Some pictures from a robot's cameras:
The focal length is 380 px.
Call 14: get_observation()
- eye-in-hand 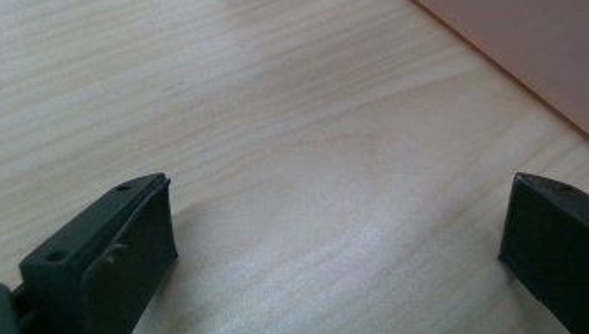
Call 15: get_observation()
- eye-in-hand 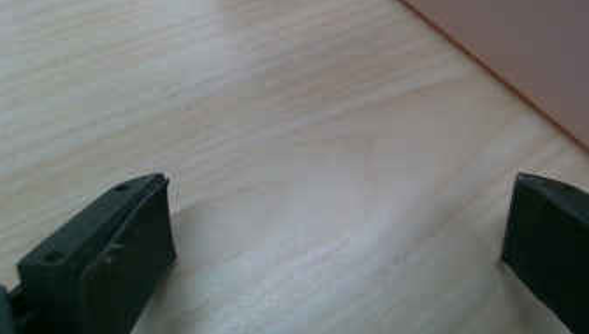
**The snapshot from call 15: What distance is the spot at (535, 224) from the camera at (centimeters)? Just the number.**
7.8

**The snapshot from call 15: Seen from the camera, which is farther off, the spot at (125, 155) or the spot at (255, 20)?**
spot at (255, 20)

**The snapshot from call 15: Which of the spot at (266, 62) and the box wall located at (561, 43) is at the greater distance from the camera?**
spot at (266, 62)

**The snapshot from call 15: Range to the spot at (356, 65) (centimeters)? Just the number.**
13.2

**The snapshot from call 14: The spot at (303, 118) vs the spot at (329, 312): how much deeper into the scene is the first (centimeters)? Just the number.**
2.7

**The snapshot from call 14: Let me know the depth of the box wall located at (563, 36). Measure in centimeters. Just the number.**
10.0

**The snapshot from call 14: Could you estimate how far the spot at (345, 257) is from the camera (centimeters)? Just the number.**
9.9

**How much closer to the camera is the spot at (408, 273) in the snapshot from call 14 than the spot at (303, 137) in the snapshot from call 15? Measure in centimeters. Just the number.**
2.0

